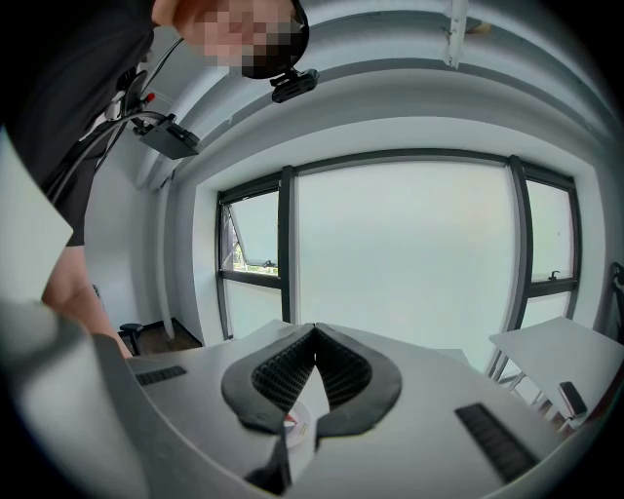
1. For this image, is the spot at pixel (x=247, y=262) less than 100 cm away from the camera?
Nope
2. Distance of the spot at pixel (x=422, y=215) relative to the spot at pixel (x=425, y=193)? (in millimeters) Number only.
140
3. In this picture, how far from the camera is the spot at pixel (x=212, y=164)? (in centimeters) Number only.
100.8
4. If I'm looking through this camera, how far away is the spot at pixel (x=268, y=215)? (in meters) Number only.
1.264
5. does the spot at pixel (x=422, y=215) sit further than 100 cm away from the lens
Nope
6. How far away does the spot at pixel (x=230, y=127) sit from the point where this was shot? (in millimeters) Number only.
760
